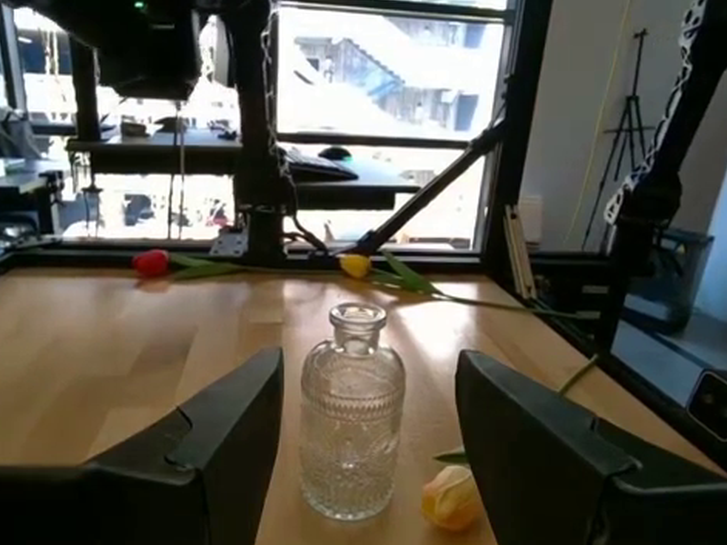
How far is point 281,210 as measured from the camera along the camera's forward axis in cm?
74.9

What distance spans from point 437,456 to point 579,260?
651 millimetres

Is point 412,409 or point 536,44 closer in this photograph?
point 412,409

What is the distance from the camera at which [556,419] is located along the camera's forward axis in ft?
0.241

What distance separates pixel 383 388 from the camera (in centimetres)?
30.4

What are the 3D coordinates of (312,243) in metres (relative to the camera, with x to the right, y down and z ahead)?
(-0.086, -0.049, 0.830)

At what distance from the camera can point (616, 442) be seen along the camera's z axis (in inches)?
2.66

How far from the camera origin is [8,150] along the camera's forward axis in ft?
8.700

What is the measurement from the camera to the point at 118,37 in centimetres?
32.9

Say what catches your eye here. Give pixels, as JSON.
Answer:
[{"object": "clear vase", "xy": [351, 412]}]

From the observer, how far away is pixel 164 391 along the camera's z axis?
45.0 centimetres

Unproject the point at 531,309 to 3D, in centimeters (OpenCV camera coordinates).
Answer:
(23.8, 5.3, 73.1)

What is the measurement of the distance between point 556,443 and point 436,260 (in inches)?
31.48

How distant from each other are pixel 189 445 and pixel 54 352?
53.1 centimetres

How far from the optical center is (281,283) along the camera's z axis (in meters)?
0.740

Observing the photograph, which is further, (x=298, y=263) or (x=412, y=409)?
(x=298, y=263)

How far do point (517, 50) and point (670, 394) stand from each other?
522 millimetres

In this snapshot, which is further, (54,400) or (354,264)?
(354,264)
